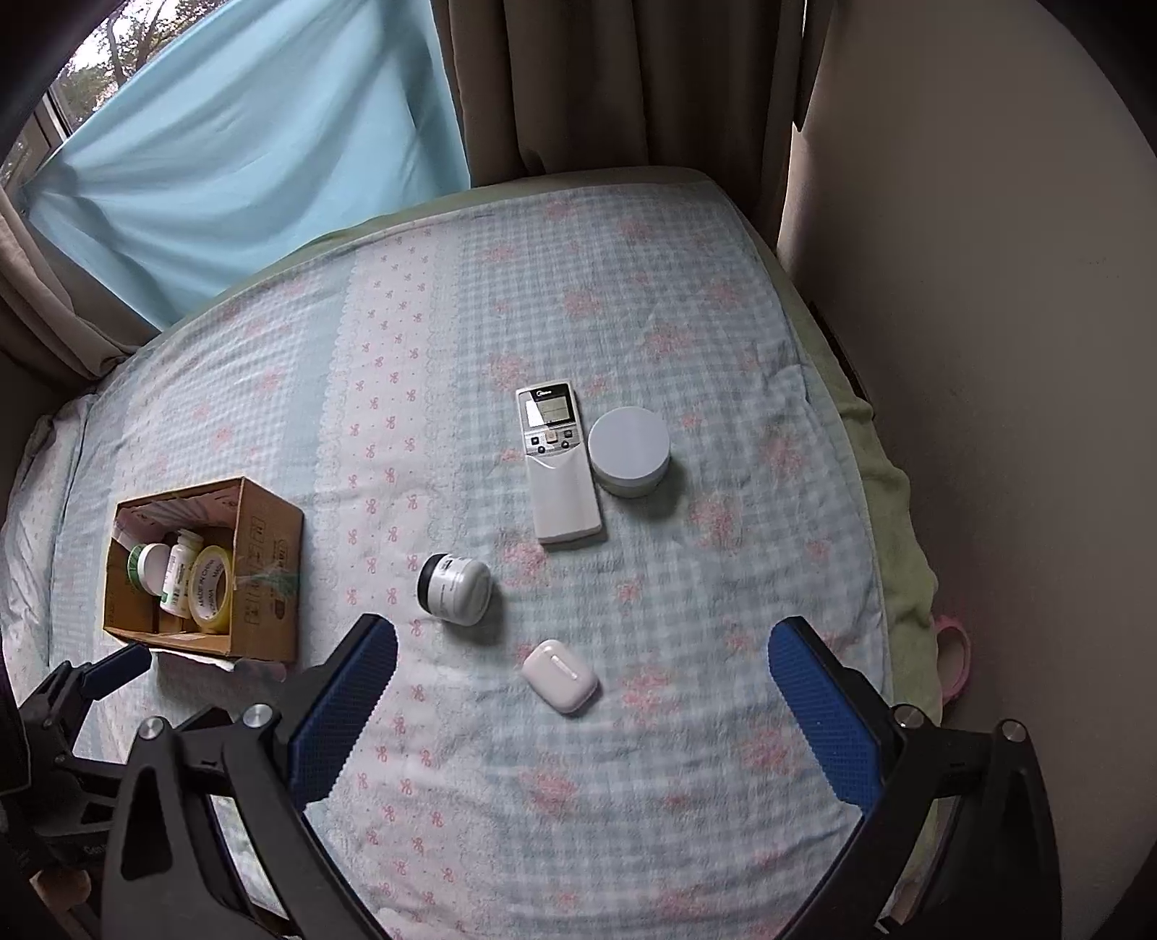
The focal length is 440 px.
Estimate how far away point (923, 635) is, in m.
0.312
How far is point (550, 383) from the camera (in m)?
0.420
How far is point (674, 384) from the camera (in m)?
0.418
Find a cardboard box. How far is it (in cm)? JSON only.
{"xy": [270, 549], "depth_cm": 35.4}
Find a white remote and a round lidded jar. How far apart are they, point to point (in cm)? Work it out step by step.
White remote: pixel (557, 463), depth ≈ 38.9 cm
Round lidded jar: pixel (629, 449), depth ≈ 36.1 cm
Gap across the image ≈ 6.1 cm
Depth gap = 38.9 - 36.1 = 2.8 cm
Total distance = √(gap across the image² + depth gap²) = √(6.1² + 2.8²) = 6.7 cm
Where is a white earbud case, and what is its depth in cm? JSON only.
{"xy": [560, 676], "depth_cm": 32.6}
